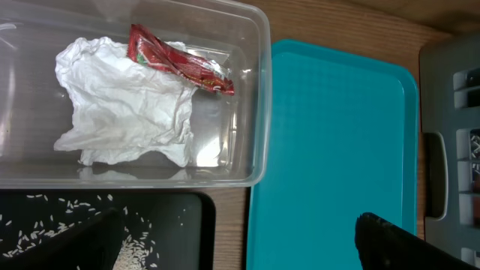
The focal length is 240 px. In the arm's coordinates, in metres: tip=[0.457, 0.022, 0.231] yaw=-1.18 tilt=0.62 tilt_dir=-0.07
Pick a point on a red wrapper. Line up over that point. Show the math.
Red wrapper: pixel (151, 52)
Where the gripper would land: (190, 181)
Offset right in the image ≈ -0.047 m
Offset up in the image ≈ 0.147 m
Image right, in the arm's axes = (cos(yaw), sin(yaw)) = (cos(-1.18), sin(-1.18)) = (0.381, -0.925)
Image up, in the arm's axes = (-sin(yaw), cos(yaw)) = (0.925, 0.381)
Move = offset right * image right + offset up * image up = -0.047 * (0.381, -0.925) + 0.147 * (0.925, 0.381) = (0.118, 0.099) m
Target = tip + move = (0.457, 0.022) + (0.118, 0.099) = (0.575, 0.121) m
Length of the move = sqrt(0.118^2 + 0.099^2) = 0.154 m
Already lined up (within 0.02 m)? 0.154 >= 0.02, so no
